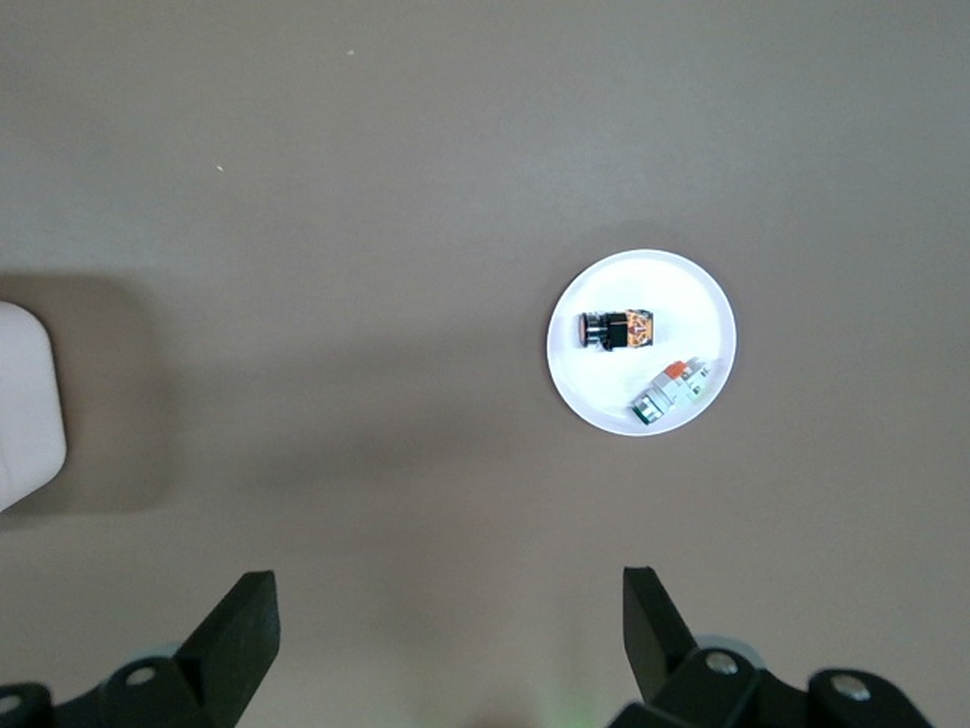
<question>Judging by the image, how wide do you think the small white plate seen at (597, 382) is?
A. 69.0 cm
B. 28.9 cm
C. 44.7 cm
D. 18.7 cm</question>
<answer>D.</answer>
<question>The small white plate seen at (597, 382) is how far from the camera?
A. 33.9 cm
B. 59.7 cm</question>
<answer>B.</answer>
